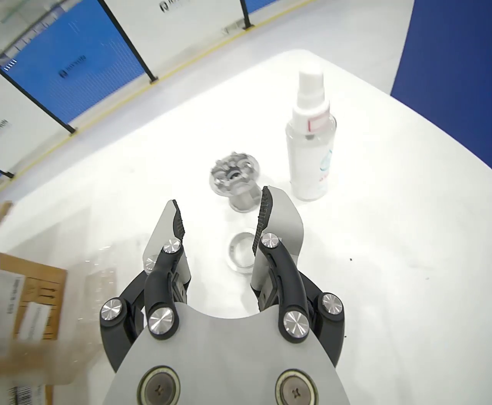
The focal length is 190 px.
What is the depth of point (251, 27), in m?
2.205
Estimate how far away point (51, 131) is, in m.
2.459
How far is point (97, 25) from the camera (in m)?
1.810
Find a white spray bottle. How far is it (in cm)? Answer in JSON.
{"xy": [311, 128], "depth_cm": 13.3}
